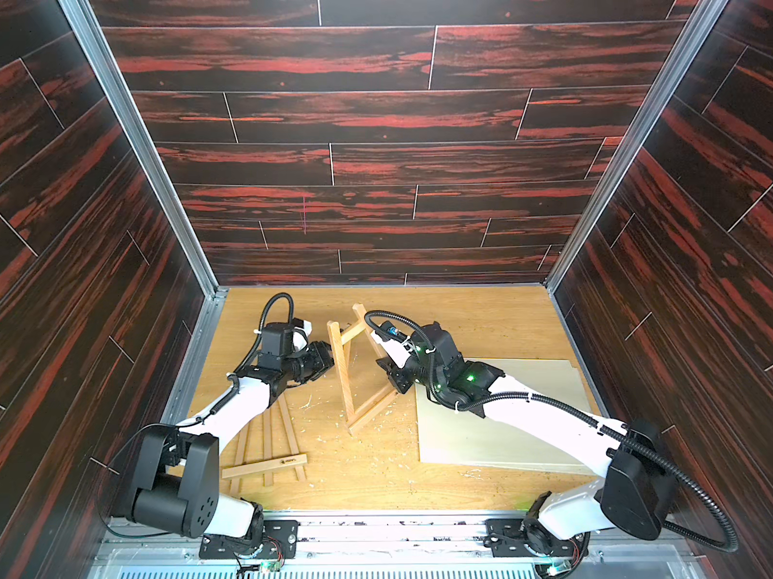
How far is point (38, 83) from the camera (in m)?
0.608
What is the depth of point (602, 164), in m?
0.920
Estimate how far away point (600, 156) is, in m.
0.904
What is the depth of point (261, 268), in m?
1.184
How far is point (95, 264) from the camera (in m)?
0.735
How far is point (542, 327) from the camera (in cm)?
111.7
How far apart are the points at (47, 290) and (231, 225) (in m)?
0.513
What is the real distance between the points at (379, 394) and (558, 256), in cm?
79.2
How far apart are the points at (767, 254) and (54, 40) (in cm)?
128.8
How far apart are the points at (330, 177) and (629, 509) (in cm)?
88.4
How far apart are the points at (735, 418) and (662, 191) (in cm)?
48.7
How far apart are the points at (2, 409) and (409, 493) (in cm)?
76.1
